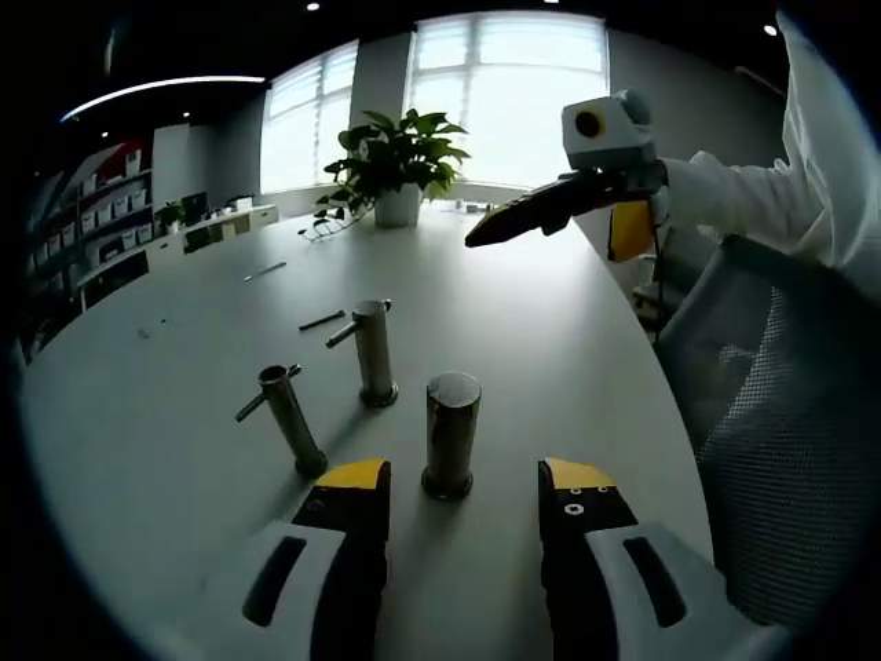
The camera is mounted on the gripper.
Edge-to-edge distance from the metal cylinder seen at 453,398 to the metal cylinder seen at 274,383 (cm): 5.1 centimetres
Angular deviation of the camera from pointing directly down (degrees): 61 deg
